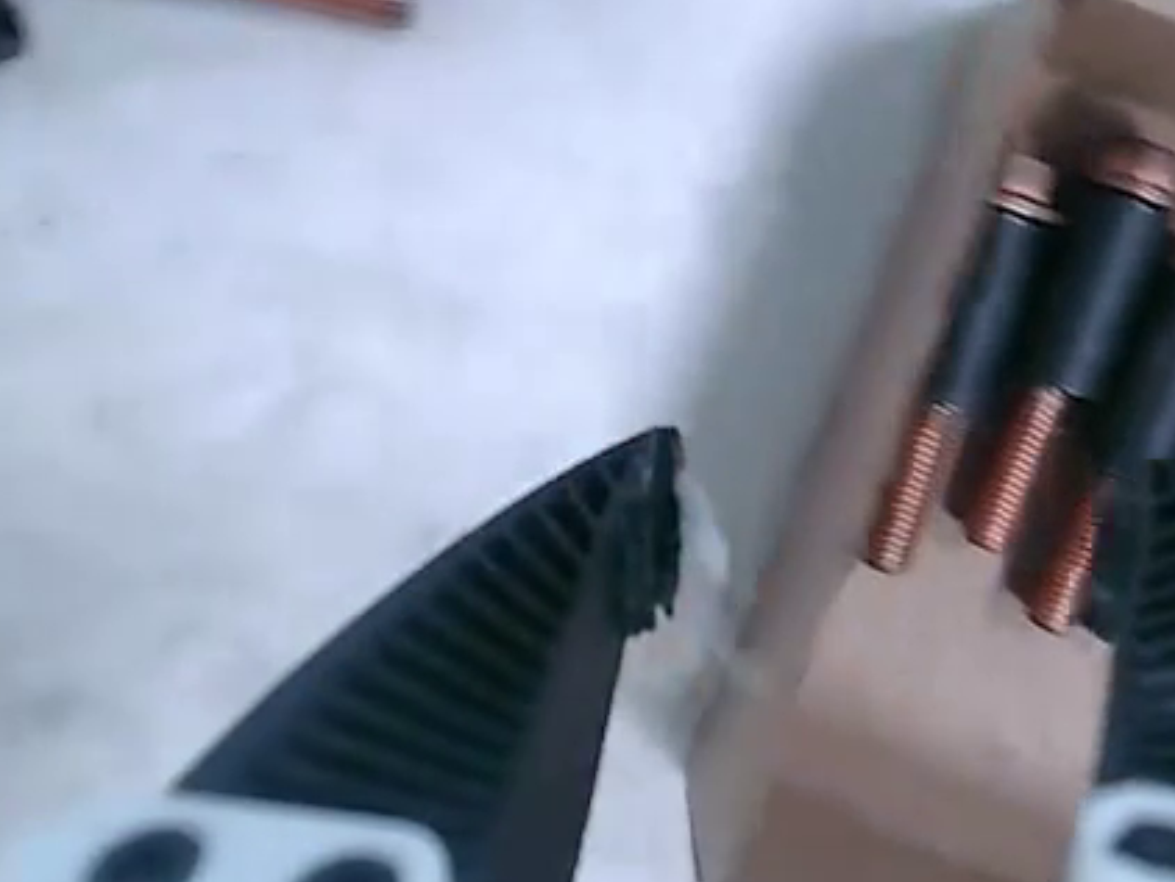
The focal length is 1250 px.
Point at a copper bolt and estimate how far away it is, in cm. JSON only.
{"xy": [936, 441], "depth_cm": 20.7}
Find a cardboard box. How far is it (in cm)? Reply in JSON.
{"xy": [892, 758], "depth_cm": 22.2}
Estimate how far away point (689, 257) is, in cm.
21.5
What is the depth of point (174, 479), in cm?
21.2
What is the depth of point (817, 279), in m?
0.217
